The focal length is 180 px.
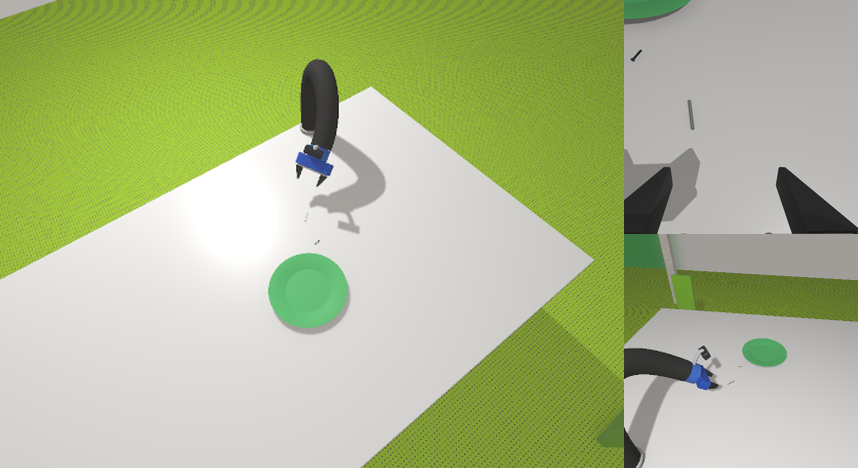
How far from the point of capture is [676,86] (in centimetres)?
24.2

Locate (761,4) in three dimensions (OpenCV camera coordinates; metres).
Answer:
(0.038, -0.216, 0.358)

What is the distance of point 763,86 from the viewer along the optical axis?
0.276 metres

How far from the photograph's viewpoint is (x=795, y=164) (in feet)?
0.772

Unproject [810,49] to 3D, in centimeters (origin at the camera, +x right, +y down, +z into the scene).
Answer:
(12.0, -11.9, 33.4)

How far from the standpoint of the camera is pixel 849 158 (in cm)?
25.7

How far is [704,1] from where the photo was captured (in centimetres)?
32.6

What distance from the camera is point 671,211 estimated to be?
18.3 centimetres

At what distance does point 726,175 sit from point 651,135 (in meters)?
0.098

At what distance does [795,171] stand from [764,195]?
5.1 centimetres

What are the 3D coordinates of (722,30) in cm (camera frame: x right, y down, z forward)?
(-3.1, -14.4, 30.6)

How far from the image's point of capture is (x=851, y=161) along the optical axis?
0.840ft

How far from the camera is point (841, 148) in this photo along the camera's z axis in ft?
0.856

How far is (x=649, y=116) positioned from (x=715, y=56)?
13.2 cm

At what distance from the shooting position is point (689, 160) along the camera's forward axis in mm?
207
